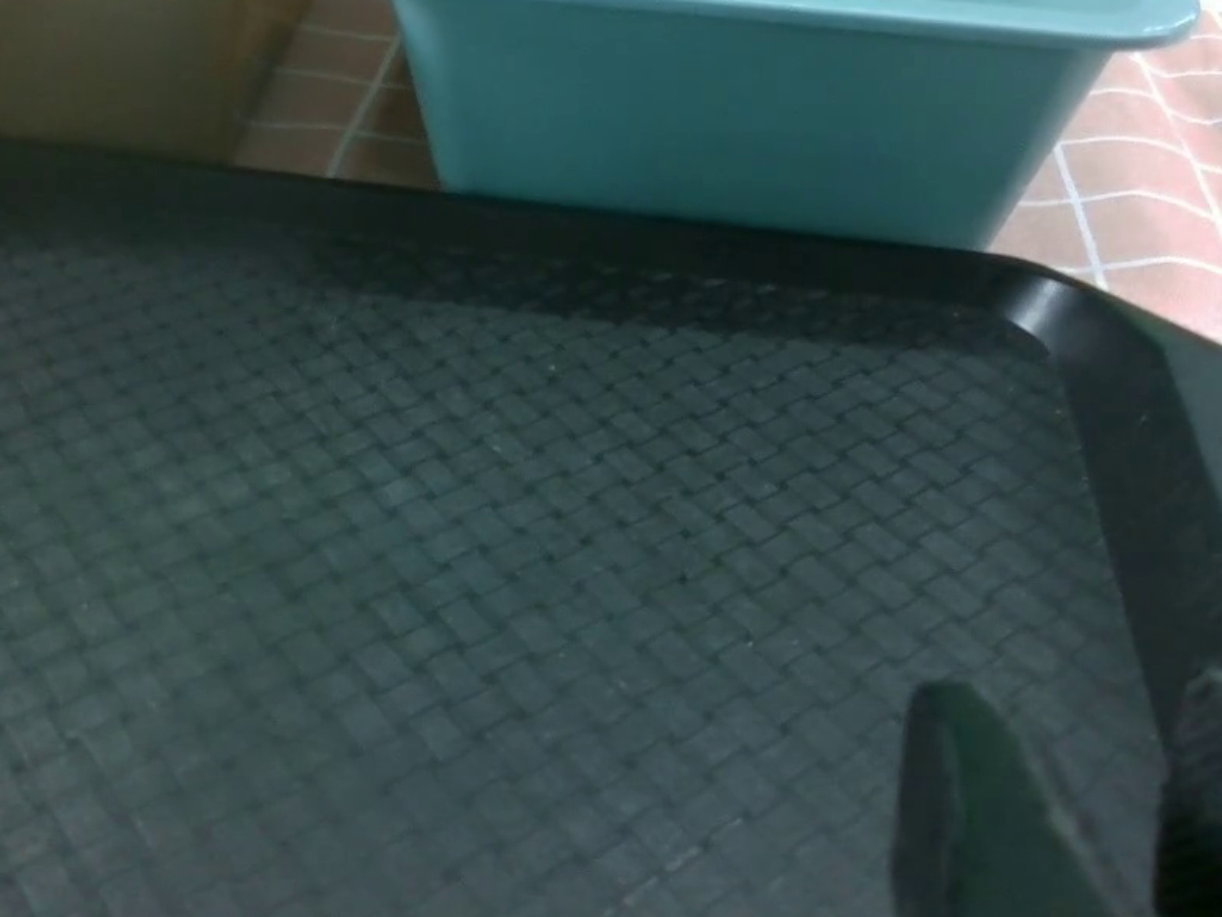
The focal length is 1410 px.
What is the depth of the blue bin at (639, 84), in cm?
35.1
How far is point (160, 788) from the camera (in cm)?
26.2
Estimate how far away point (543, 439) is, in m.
0.344
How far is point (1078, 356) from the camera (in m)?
0.366
